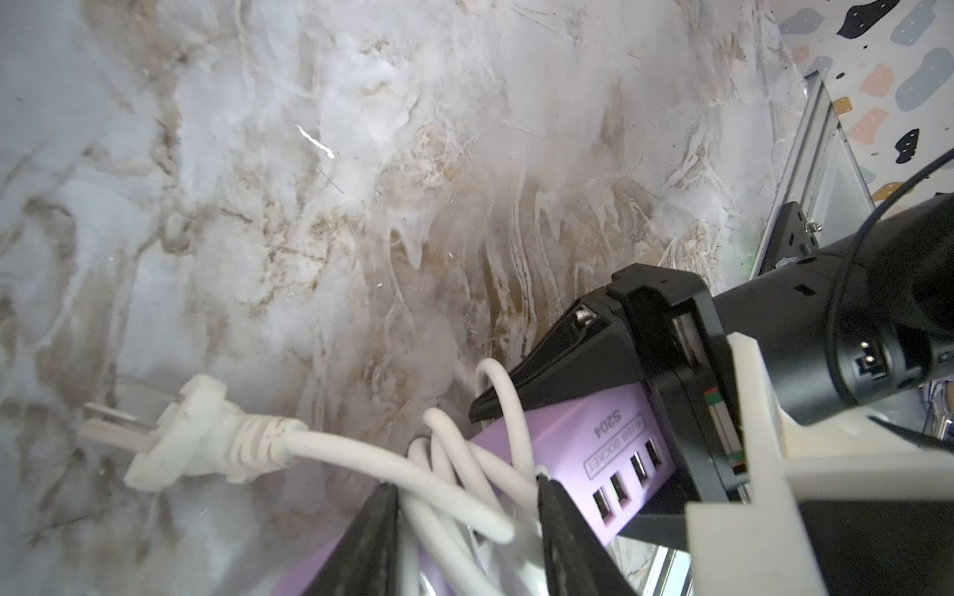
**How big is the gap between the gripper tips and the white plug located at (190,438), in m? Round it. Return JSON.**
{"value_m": 0.09}

